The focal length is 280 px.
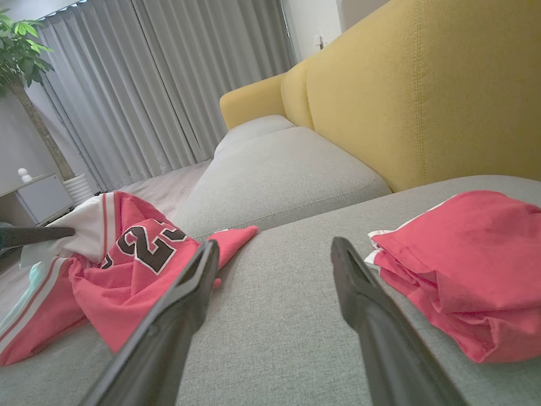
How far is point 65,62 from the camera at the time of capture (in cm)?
324.2

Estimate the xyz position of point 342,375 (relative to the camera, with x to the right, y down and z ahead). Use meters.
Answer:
(0.050, 0.119, 0.182)

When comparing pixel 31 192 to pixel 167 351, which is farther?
pixel 31 192

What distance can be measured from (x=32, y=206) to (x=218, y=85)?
228.7 centimetres

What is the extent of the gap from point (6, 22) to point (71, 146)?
1351 millimetres

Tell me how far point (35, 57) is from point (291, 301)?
3.574m

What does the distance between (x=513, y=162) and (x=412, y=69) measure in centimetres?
27.2

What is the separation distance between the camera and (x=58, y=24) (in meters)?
3.125

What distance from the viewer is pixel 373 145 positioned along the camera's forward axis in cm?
70.1

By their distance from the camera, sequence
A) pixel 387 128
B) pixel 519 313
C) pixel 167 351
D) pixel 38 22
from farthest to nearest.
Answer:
pixel 38 22
pixel 387 128
pixel 519 313
pixel 167 351

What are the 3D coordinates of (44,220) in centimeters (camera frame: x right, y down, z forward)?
(-193.0, 15.0, 232.5)

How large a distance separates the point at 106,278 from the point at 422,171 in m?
0.565

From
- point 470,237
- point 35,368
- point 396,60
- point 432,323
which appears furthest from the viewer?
point 396,60

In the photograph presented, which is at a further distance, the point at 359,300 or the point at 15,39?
the point at 15,39

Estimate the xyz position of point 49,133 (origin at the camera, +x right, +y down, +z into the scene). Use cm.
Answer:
(-232.1, -73.1, 291.6)

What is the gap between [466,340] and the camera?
0.541 ft

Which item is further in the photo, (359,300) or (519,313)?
(519,313)

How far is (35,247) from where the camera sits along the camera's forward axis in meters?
0.322

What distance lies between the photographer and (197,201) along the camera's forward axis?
0.754m

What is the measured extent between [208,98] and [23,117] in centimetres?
195.4

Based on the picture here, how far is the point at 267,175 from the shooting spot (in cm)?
74.7

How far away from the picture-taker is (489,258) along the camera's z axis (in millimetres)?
193

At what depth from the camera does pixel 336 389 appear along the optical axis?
0.174m
